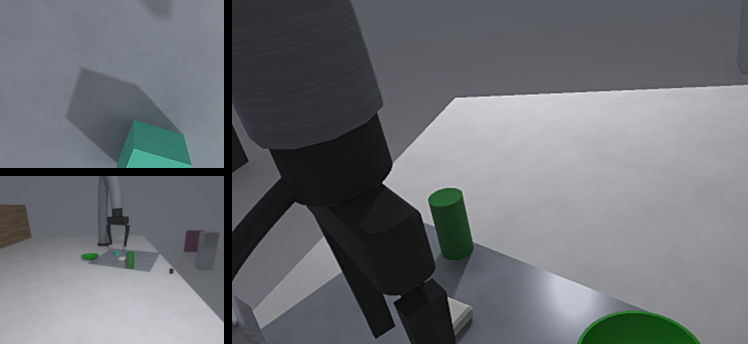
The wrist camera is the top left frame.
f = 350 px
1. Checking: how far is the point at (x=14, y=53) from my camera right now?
172 mm
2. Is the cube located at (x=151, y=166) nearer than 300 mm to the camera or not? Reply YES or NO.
YES
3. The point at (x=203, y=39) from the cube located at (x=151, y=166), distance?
63 mm
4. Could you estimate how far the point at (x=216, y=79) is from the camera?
171 mm
